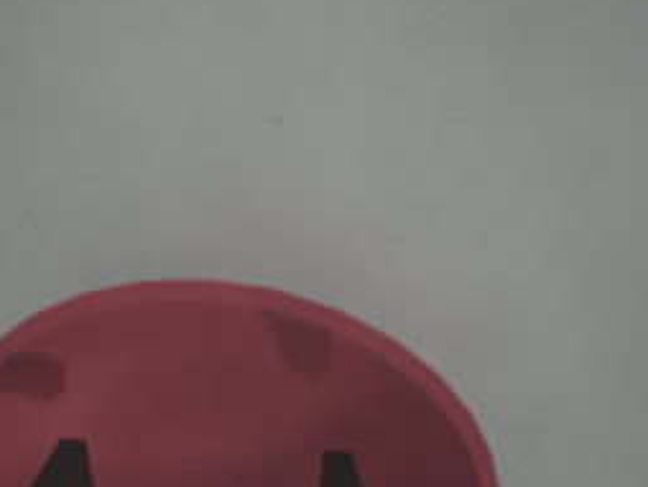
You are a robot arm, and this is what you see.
### How far into the scene is the bowl @ (218, 472), counting from the camera?
A. 36 mm B. 63 mm C. 109 mm D. 189 mm
C.

### i need the depth for the spot at (636, 391)
A. 66 mm B. 114 mm
B.

### What's the range from the camera to the spot at (473, 309)?
A. 107 mm B. 33 mm C. 59 mm
A.

### Depth estimate for the spot at (593, 59), please.
A. 61 mm B. 147 mm C. 95 mm D. 39 mm
C.

### Checking: how far is the spot at (149, 411) from my camera right now?
A. 220 mm B. 105 mm C. 50 mm D. 460 mm
B.

### Find out if the spot at (501, 26) is farther than 70 mm from the camera
A. No B. Yes
B.

### Depth estimate for the spot at (167, 381), please.
A. 200 mm B. 103 mm
B.

